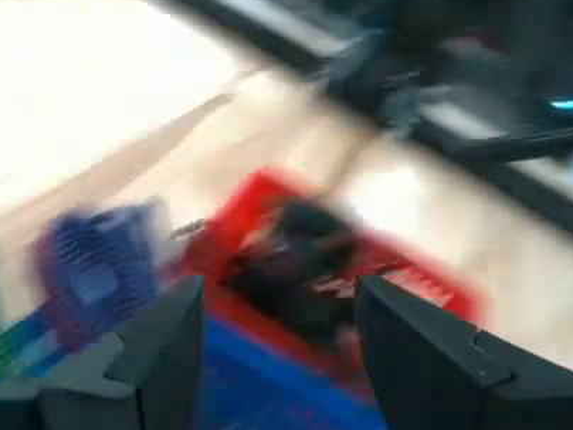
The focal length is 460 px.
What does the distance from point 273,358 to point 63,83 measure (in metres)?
0.297

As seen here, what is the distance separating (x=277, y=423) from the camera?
185 mm

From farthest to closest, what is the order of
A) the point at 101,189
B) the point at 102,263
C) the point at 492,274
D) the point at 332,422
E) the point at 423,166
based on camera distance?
the point at 423,166, the point at 492,274, the point at 101,189, the point at 332,422, the point at 102,263

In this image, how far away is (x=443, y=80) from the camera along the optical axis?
26.89 inches

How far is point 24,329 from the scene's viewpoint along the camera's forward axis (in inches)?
6.10

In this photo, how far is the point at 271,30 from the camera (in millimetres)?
593

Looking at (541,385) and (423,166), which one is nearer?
(541,385)

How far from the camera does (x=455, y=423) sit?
0.069m

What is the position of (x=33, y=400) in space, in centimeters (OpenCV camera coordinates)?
(-1.9, 1.4, 3.3)

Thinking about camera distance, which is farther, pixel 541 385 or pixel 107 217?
pixel 107 217

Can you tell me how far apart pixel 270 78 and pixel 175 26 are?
0.129 m

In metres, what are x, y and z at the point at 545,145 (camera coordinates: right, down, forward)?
(0.263, -0.071, 0.495)

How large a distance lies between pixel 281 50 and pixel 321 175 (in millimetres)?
227

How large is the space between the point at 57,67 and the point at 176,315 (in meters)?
0.368

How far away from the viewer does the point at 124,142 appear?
1.101 ft

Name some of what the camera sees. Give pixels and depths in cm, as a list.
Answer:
- blue basket (267, 398): 18.3 cm

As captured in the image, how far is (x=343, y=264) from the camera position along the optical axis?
0.205 meters

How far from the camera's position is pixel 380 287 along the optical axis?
3.89 inches
